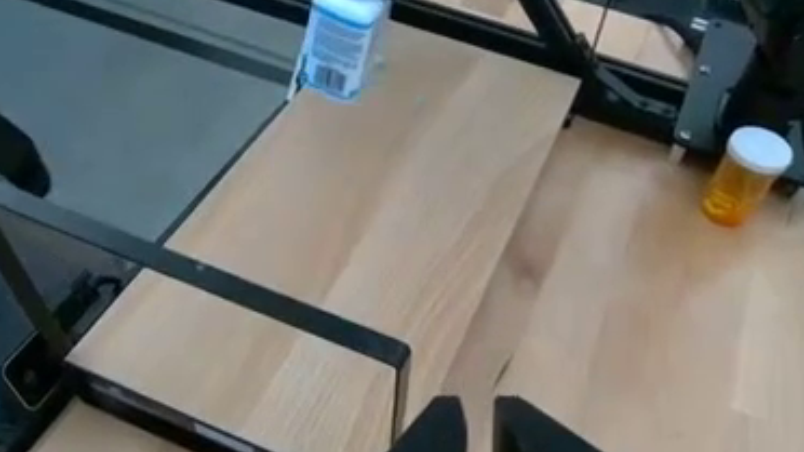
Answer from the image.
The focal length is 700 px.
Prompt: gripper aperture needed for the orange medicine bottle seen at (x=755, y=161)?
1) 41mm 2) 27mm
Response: 1

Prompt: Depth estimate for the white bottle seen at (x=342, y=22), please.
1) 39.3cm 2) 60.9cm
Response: 1

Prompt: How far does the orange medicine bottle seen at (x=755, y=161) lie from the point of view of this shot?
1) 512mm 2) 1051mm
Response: 1

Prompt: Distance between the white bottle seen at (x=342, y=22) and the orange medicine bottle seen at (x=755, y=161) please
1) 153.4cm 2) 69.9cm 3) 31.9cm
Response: 3

